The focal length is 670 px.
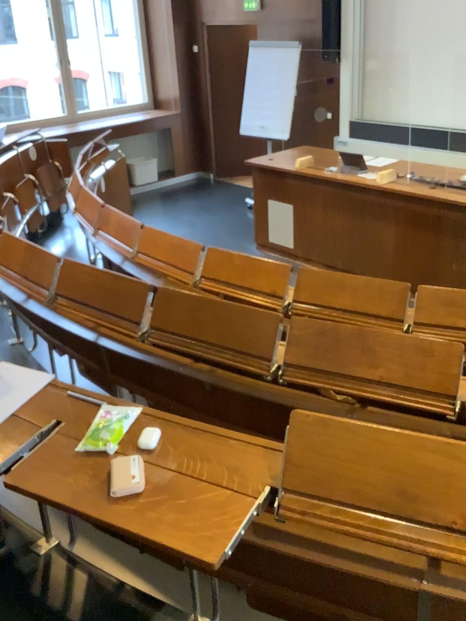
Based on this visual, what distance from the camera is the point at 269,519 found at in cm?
143

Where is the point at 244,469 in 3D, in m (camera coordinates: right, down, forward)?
(0.02, 0.34, 1.47)

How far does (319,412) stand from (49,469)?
929 millimetres

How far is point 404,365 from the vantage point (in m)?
2.08

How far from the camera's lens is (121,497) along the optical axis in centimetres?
144

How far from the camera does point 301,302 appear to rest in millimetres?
3101

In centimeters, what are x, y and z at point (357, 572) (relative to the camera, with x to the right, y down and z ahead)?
(28, 59, 153)

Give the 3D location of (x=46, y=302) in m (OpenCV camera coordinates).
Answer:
(-0.86, -0.04, 3.11)

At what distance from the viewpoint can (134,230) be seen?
13.2 ft

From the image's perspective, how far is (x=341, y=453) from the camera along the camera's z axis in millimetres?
1340

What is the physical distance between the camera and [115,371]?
323cm

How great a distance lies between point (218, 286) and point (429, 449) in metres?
2.22

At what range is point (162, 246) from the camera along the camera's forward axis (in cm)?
379

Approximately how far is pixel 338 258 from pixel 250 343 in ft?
3.12

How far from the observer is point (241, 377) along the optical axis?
96.5 inches

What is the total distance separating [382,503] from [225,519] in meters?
0.31

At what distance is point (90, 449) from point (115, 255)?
2814mm
